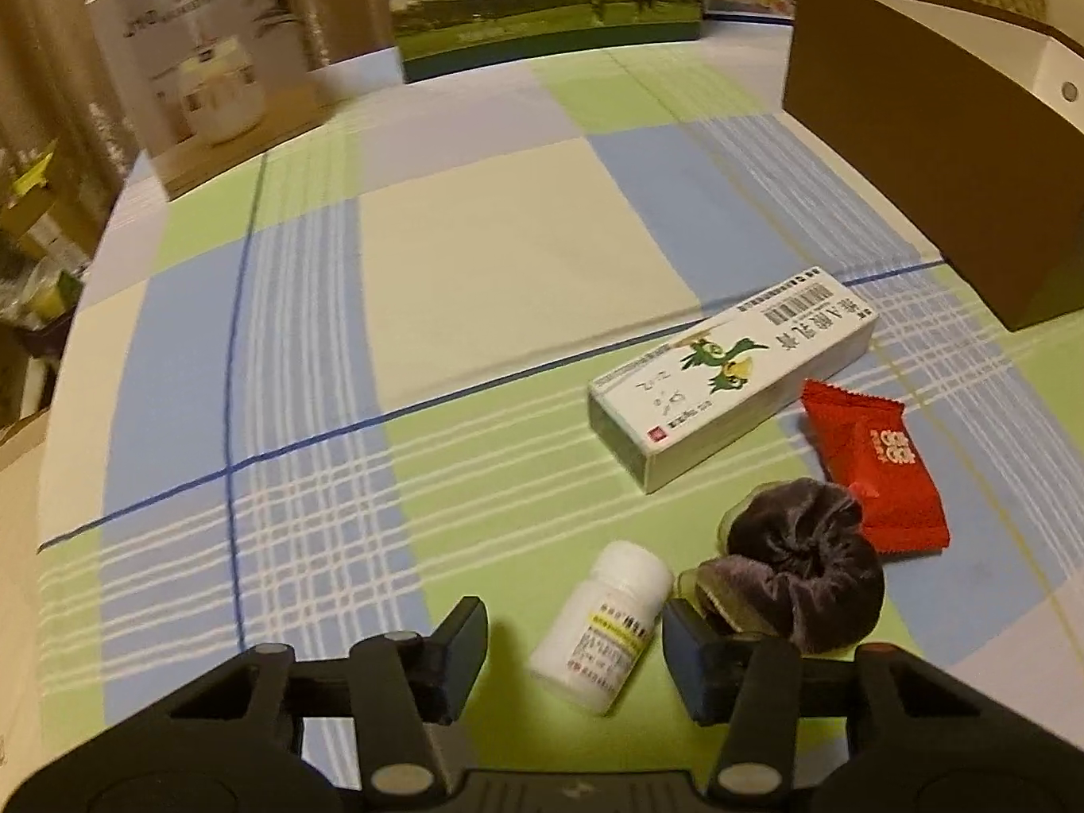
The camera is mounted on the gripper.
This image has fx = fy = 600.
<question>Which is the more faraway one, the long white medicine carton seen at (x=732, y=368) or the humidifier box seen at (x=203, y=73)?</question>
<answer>The humidifier box, I'd say.</answer>
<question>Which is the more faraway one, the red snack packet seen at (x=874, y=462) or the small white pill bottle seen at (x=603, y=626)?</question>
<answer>The red snack packet, I'd say.</answer>
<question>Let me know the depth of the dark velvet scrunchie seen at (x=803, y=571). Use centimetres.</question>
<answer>The depth is 16.2 centimetres.</answer>
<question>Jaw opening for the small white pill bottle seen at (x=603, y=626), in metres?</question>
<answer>Looks like 0.027 metres.</answer>
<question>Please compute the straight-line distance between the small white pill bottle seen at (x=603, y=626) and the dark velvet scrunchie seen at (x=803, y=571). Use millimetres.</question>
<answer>Roughly 60 millimetres.</answer>
